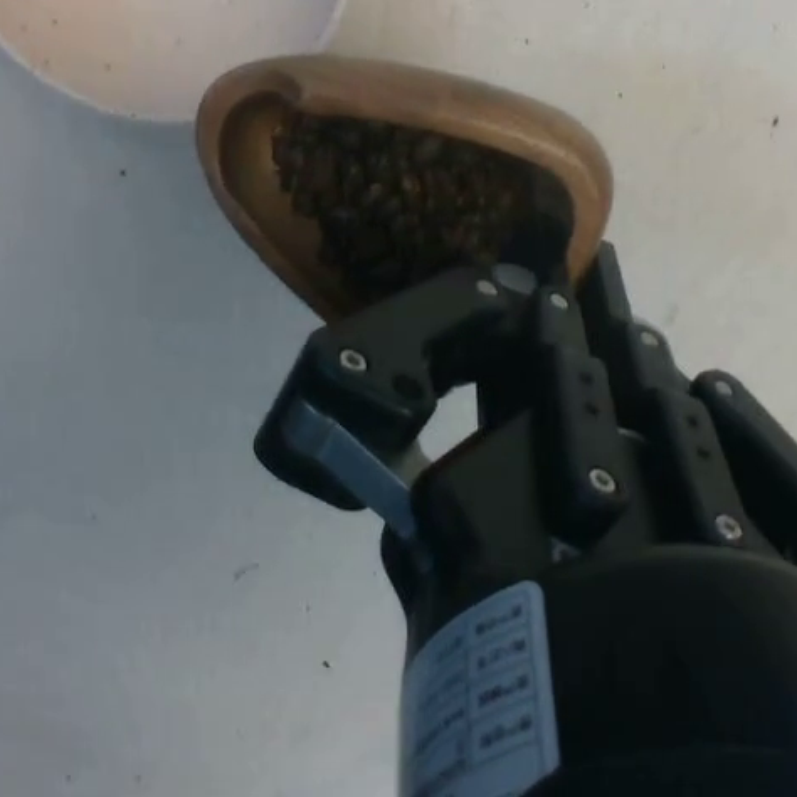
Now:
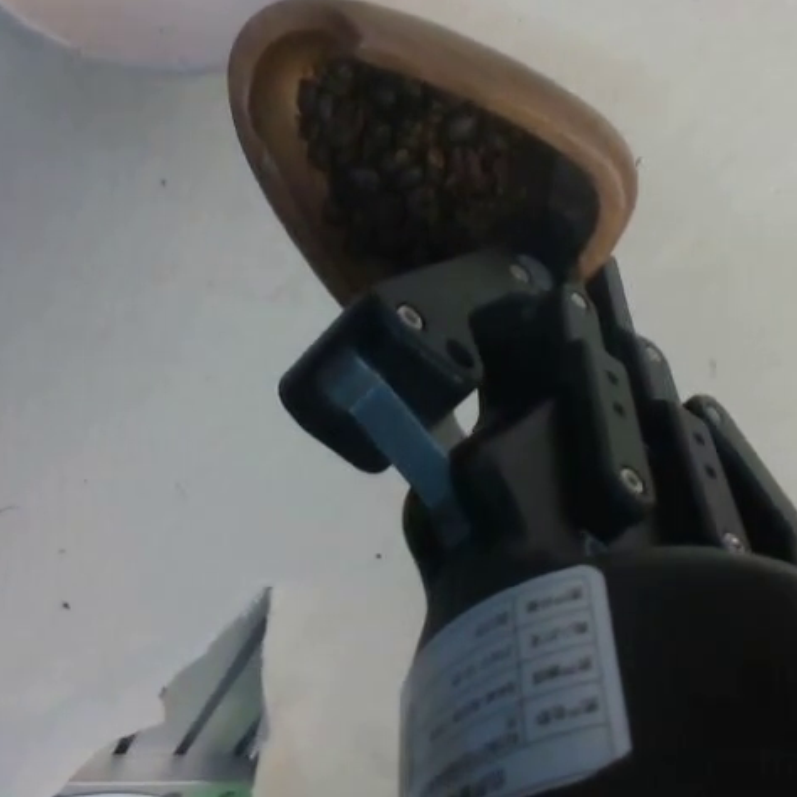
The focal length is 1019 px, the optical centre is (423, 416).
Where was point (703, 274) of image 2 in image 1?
out of view
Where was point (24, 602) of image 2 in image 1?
[285, 672]
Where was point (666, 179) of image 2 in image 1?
out of view
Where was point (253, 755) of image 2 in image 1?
out of view
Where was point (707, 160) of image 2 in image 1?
out of view
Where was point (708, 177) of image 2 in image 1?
out of view
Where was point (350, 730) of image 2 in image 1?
out of view
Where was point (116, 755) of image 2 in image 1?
out of view
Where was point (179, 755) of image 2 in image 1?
out of view
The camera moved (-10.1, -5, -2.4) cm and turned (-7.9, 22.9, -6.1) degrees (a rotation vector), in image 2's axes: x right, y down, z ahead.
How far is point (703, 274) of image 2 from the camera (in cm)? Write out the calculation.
In image 1: out of view, so can't triangulate
Depth by eye ≈ 46.0 cm
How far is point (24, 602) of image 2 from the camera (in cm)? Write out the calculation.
In image 1: (285, 672)
Lens distortion: small
With the camera's turn undone = (285, 672) rotated by (7.9, -22.9, 6.1) degrees = (-194, 511)
Shift in x = -194 − 24 = -218 px
Pixels from centre = -194 − 423 = -617 px
Depth = (focal length × move right − pixels from centre × move ahead) ÷ shift = (1019 × (-10.1) − (-617) × (-2.4)) ÷ (-218) = (-10291.9 − 1480.8) ÷ (-218) = -11772.7 ÷ (-218) = 54.0 cm
